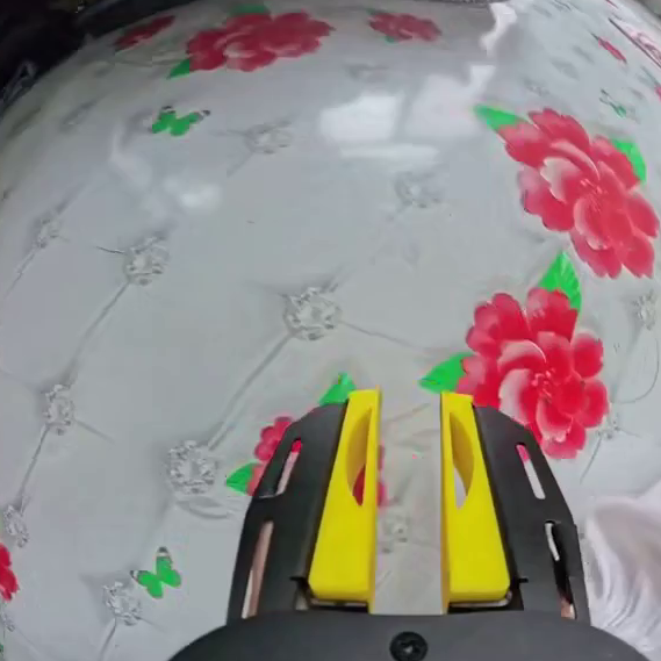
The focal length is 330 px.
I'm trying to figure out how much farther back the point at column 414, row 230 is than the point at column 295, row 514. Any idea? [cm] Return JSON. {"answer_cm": 14.2}
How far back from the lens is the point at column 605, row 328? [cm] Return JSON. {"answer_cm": 20.0}
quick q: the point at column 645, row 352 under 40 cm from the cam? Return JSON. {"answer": true}
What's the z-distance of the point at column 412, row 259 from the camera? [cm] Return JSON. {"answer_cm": 20.9}
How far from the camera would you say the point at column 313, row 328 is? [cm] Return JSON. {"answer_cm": 19.9}
